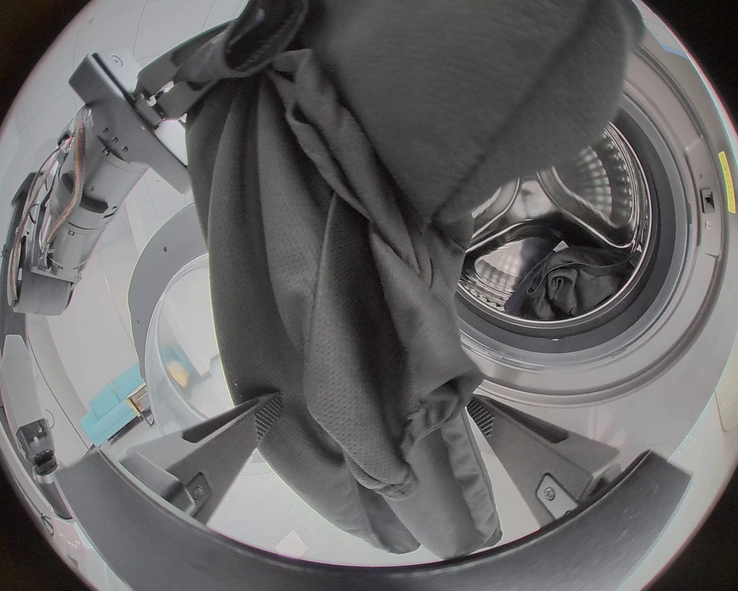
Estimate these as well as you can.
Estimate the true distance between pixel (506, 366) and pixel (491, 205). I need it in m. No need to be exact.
~0.34 meters
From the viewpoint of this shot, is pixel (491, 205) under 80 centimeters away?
yes
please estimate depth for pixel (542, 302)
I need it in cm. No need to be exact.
~24 centimeters
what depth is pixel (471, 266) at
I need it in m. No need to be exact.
~0.50 meters
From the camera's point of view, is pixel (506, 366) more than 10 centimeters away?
yes
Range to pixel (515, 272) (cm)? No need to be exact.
~42 centimeters
